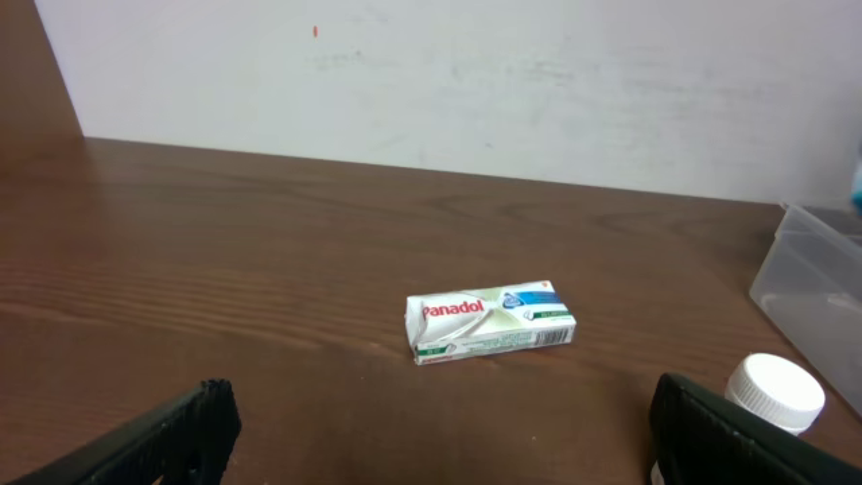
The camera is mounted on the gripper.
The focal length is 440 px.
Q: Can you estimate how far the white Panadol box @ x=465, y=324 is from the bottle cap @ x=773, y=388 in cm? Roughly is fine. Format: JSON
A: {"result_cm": 18}
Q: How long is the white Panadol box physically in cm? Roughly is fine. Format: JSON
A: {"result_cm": 12}
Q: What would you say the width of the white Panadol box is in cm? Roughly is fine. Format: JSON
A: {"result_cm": 5}
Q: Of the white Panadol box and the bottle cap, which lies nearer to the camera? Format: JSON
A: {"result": "bottle cap"}
